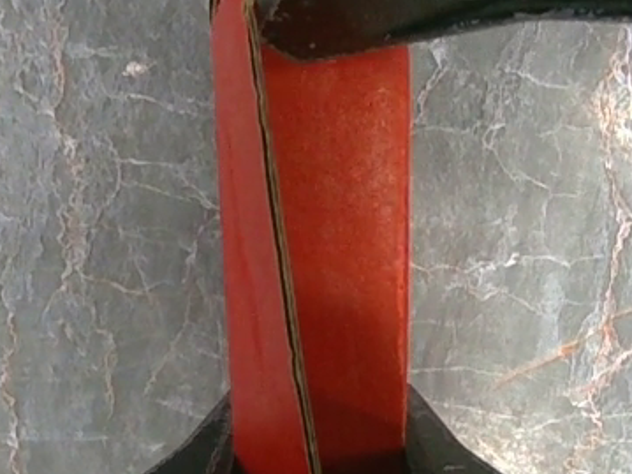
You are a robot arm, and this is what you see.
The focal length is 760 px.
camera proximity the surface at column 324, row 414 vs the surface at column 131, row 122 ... The surface at column 324, row 414.
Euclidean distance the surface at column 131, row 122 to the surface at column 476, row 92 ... 8.0 cm.
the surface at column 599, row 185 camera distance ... 17.5 cm.
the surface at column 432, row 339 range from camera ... 18.2 cm.
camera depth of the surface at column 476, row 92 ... 17.4 cm.
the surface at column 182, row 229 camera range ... 18.3 cm.
